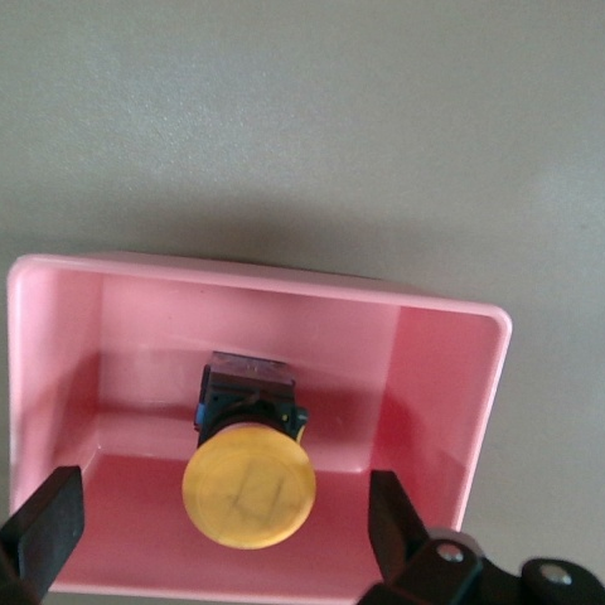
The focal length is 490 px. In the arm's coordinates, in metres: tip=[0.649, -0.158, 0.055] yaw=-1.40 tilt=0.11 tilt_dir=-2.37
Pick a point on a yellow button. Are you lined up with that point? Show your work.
Yellow button: at (248, 492)
Where the gripper would land: (230, 481)
Gap right in the picture ≈ 0.005 m
Gap up in the picture ≈ 0.011 m (measured in the arm's xy plane; from this camera angle, the point appears below the landing spot)
Picture right, in the arm's axes = (cos(yaw), sin(yaw)) = (cos(-1.40), sin(-1.40)) = (0.170, -0.985)
Picture up, in the arm's axes = (-sin(yaw), cos(yaw)) = (0.985, 0.170)
Move = gap right × picture right + gap up × picture up = 0.005 × (0.170, -0.985) + 0.011 × (0.985, 0.170) = (0.012, -0.003) m
New position = tip + move = (0.649, -0.158) + (0.012, -0.003) = (0.661, -0.161) m
Distance to move = √(0.012² + (-0.003)²) = 0.012 m
Lined up (within 0.02 m)? 0.012 < 0.02, so yes
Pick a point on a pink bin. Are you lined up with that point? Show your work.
Pink bin: at (260, 284)
Where the gripper would land: (230, 481)
Gap right in the picture ≈ 0.010 m
Gap up in the picture ≈ 0.069 m
Picture right, in the arm's axes = (cos(yaw), sin(yaw)) = (cos(-1.40), sin(-1.40)) = (0.170, -0.985)
Picture up, in the arm's axes = (-sin(yaw), cos(yaw)) = (0.985, 0.170)
Move = gap right × picture right + gap up × picture up = 0.010 × (0.170, -0.985) + 0.069 × (0.985, 0.170) = (0.070, 0.002) m
New position = tip + move = (0.649, -0.158) + (0.070, 0.002) = (0.719, -0.156) m
Distance to move = √(0.070² + 0.002²) = 0.070 m
Lined up (within 0.02 m)? 0.070 ≥ 0.02, so no
